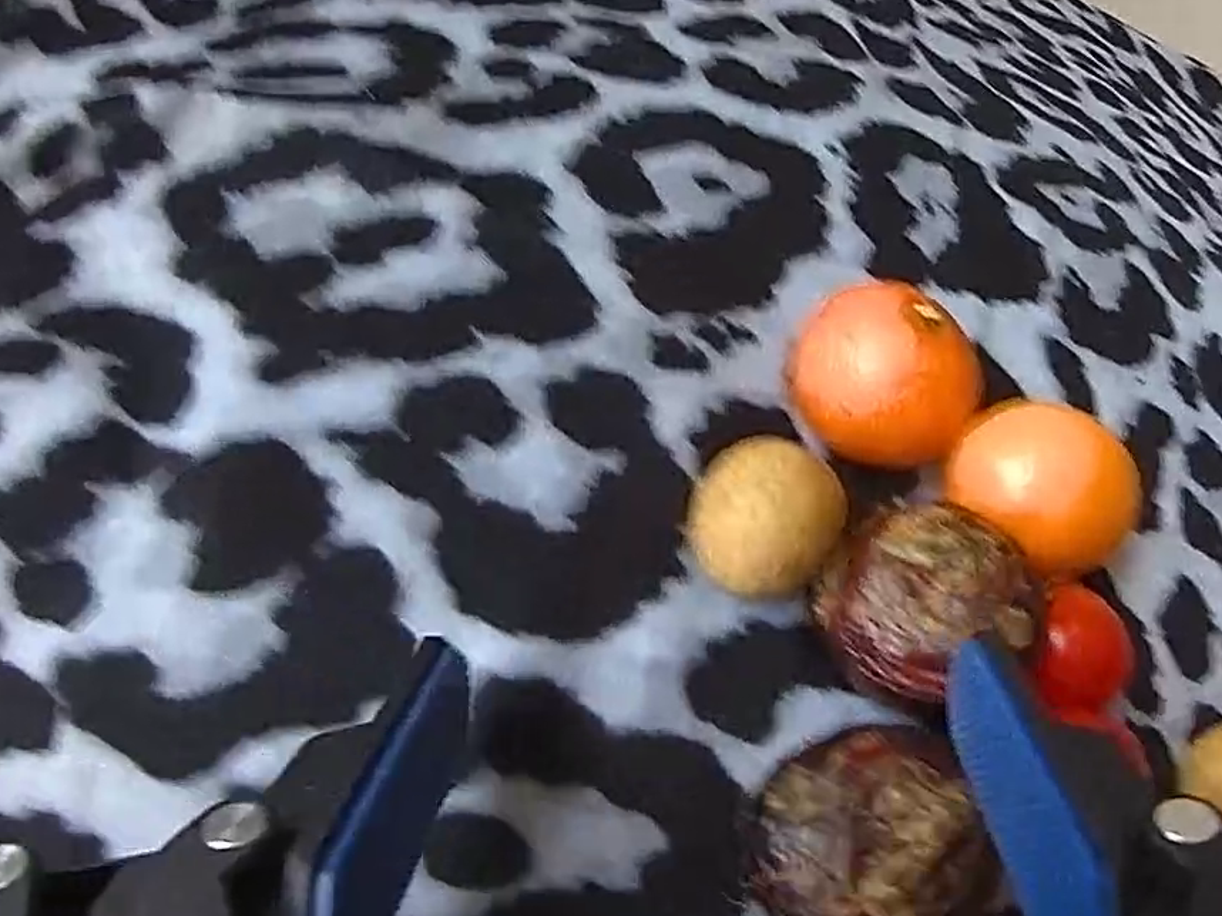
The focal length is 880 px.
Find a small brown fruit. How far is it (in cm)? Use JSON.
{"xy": [771, 503], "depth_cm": 14.7}
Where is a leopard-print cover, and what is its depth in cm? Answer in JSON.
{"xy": [288, 259], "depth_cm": 17.2}
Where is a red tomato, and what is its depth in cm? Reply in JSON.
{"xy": [1087, 658], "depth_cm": 15.0}
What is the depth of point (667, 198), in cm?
21.8
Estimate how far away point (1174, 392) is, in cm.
24.0
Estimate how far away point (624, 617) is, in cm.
14.8
